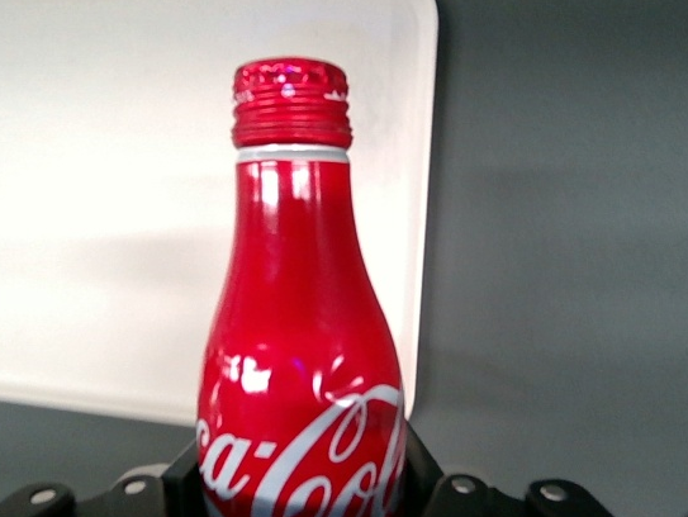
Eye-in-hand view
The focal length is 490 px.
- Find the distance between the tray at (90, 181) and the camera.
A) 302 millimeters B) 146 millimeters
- A
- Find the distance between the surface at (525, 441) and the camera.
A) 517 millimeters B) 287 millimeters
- B
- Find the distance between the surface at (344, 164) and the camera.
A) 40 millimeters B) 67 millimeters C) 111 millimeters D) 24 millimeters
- C
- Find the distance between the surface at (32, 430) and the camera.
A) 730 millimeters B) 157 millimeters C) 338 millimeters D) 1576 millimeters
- C
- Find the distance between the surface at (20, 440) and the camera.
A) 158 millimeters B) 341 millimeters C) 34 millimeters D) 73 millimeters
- B
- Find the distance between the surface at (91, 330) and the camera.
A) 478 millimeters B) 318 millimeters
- B
